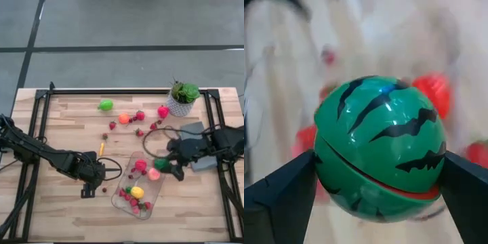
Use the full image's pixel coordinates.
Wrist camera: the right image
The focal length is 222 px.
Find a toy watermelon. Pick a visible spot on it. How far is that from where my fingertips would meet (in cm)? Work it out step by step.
Where the fingertips would meet: at (383, 158), depth ≈ 10.9 cm
Toy watermelon: at (379, 147), depth ≈ 7.9 cm
Ahead = object depth - fingertip depth = 7.9 - 10.9 = -3.0 cm
Right of the fingertips ≈ -0.4 cm
Down from the fingertips ≈ -0.9 cm
Total distance = √(ahead² + right² + down²) = √((-3.0)² + (-0.4)² + (-0.9)²) = 3.2 cm
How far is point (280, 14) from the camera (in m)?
0.491
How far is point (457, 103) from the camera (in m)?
0.262
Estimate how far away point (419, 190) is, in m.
0.084
